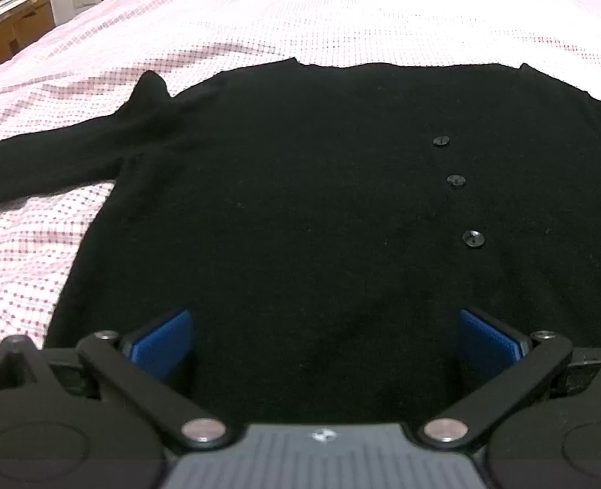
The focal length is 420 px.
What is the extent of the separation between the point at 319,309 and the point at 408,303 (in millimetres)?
41

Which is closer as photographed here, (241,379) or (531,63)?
(241,379)

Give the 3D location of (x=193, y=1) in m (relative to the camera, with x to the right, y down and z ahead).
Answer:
(-0.222, -0.481, 0.710)

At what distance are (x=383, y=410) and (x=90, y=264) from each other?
155 millimetres

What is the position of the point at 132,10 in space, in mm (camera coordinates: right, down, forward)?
(-343, -456, 681)

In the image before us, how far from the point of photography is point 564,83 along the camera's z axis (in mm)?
353

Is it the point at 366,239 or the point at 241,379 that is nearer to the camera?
the point at 241,379

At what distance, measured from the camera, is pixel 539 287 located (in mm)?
184

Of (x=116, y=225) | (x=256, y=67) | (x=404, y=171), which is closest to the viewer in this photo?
(x=116, y=225)

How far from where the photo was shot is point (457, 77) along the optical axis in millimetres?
363

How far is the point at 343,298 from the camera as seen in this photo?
0.19m

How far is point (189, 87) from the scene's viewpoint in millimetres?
376

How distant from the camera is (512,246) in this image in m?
0.20

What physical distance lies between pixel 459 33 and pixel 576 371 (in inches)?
20.14

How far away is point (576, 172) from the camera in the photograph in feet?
0.82

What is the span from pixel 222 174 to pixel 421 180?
0.13 m

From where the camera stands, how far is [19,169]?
291mm

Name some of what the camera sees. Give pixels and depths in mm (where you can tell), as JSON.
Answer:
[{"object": "bed", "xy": [374, 6]}, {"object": "pink checked bedspread", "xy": [347, 16], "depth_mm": 503}]
